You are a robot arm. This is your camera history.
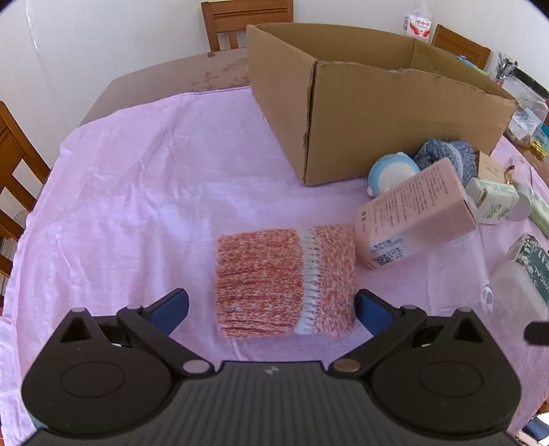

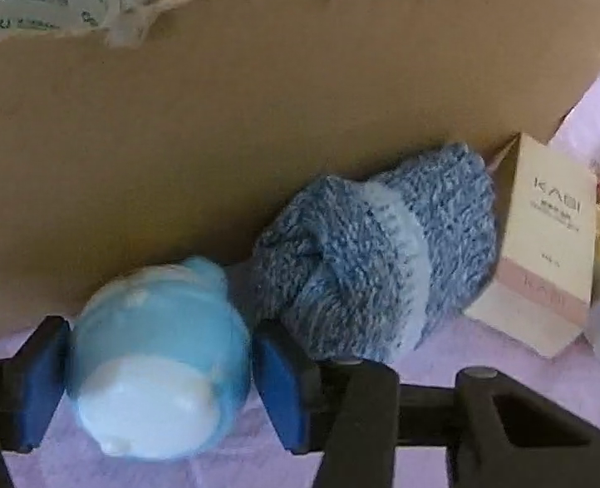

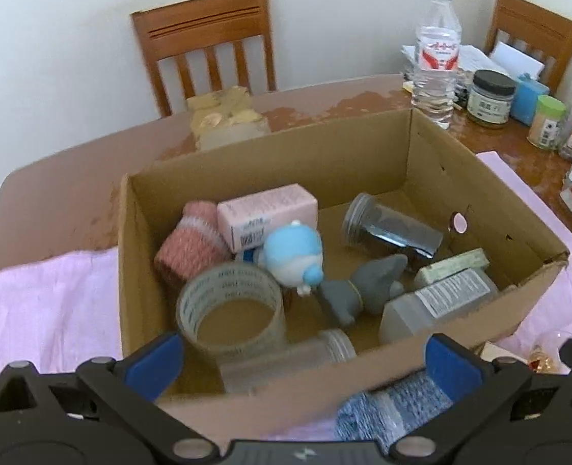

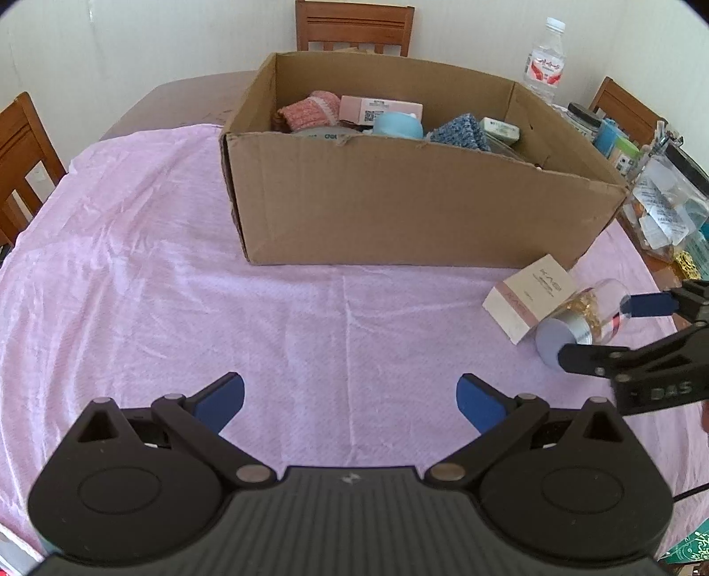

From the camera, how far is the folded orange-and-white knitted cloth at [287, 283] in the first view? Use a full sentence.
By my estimate, the folded orange-and-white knitted cloth at [287, 283] in the first view is 5.2 in from the camera.
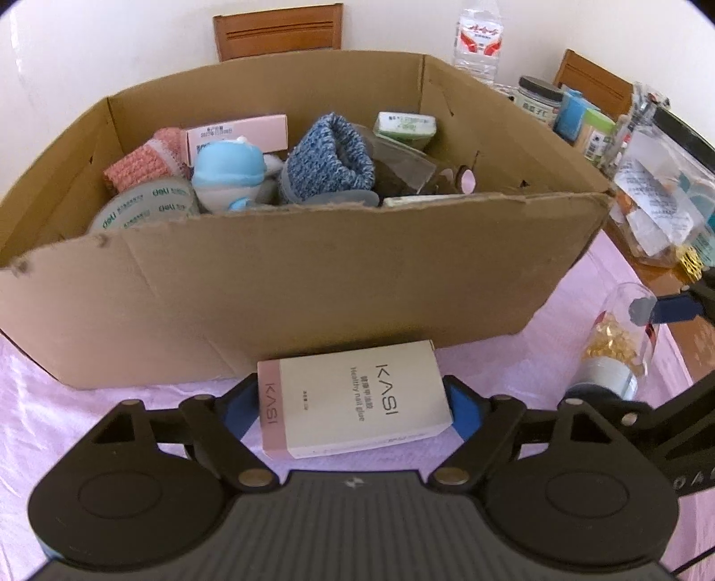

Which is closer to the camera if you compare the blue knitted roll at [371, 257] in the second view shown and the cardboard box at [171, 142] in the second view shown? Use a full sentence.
Of the cardboard box at [171, 142] in the second view shown and the blue knitted roll at [371, 257] in the second view shown, the one nearer the lens is the cardboard box.
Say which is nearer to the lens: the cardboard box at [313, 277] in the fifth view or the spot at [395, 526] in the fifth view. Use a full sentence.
Between the spot at [395, 526] in the fifth view and the cardboard box at [313, 277] in the fifth view, the nearer to the camera turns out to be the spot at [395, 526] in the fifth view.
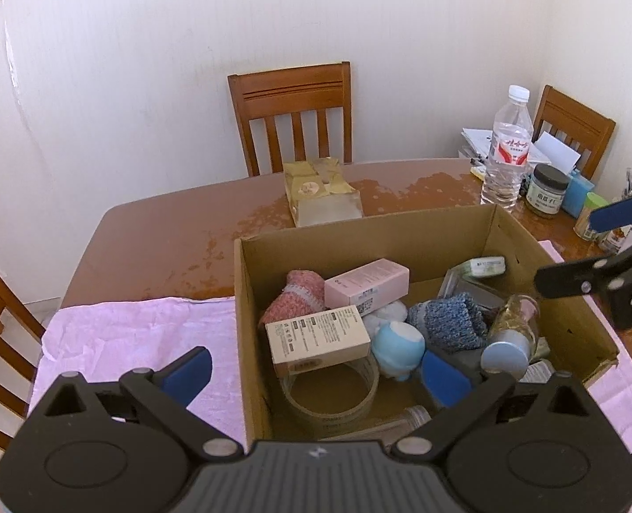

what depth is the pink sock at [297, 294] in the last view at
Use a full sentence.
Seen from the camera, the pink sock at [297, 294] in the last view lies at a depth of 12.3 in.
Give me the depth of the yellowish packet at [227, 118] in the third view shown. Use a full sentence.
Along the camera's viewing axis, the yellowish packet at [227, 118] in the third view shown is 18.3 in out.
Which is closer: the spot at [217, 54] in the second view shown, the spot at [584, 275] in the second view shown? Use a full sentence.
Looking at the spot at [217, 54] in the second view shown and the spot at [584, 275] in the second view shown, what sits nearer the lens is the spot at [217, 54] in the second view shown.
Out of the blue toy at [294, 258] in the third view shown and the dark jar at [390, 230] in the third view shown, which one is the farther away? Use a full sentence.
Of the blue toy at [294, 258] in the third view shown and the dark jar at [390, 230] in the third view shown, the more remote from the camera is the dark jar.
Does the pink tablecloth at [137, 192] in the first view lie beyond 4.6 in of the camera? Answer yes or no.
yes
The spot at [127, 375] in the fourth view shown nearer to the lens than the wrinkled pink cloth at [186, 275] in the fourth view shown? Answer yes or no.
yes
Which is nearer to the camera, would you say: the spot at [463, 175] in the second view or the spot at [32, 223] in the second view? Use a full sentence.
Of the spot at [463, 175] in the second view and the spot at [32, 223] in the second view, the camera is closer to the spot at [32, 223] in the second view.
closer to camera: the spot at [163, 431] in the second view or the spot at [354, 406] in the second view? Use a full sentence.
Between the spot at [354, 406] in the second view and the spot at [163, 431] in the second view, the nearer to the camera turns out to be the spot at [354, 406] in the second view.
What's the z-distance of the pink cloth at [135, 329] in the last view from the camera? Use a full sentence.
The distance from the camera to the pink cloth at [135, 329] in the last view is 13.7 in.
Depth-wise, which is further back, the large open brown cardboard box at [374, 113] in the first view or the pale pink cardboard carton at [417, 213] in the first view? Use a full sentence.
Seen from the camera, of the large open brown cardboard box at [374, 113] in the first view and the pale pink cardboard carton at [417, 213] in the first view the further one is the large open brown cardboard box.
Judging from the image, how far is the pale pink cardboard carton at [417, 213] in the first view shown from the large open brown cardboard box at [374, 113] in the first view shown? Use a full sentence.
The Euclidean distance from the pale pink cardboard carton at [417, 213] in the first view shown to the large open brown cardboard box at [374, 113] in the first view shown measures 3.3 in.
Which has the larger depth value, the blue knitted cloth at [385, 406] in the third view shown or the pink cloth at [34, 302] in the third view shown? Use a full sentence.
In terms of distance to the camera, between the blue knitted cloth at [385, 406] in the third view shown and the pink cloth at [34, 302] in the third view shown the larger belongs to the pink cloth.
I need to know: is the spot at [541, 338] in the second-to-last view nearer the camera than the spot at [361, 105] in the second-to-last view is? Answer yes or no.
yes
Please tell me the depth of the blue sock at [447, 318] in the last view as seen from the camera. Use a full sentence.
By my estimate, the blue sock at [447, 318] in the last view is 10.7 in from the camera.
